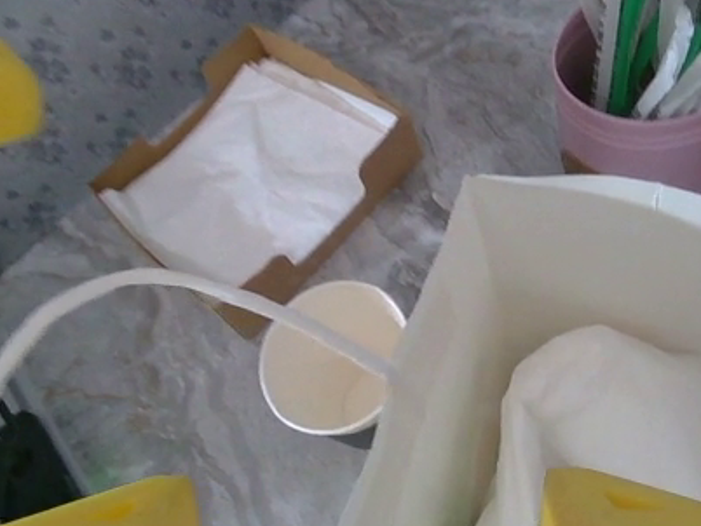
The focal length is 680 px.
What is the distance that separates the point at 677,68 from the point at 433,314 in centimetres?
17.2

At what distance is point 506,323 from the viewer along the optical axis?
0.893ft

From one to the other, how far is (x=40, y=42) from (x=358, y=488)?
57.9cm

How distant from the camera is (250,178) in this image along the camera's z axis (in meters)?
0.572

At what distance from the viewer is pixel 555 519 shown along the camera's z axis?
8.7 cm

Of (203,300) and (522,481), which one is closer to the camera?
(522,481)

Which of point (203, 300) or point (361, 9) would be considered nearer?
point (203, 300)

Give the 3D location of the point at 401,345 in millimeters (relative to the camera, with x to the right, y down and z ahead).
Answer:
(14, 23, 192)

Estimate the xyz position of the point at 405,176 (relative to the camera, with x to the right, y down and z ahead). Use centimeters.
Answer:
(4.5, -7.0, 55.1)

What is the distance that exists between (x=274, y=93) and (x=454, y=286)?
1.445ft

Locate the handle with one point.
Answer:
(147,279)

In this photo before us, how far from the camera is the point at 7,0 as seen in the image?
0.575 m

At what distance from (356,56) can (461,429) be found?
465mm

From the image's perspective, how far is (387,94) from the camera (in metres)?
0.600

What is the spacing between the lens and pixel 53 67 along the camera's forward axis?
63.2 cm

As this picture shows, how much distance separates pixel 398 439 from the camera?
7.70 inches

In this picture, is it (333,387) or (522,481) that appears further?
(333,387)

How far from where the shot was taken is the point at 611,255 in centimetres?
22.0
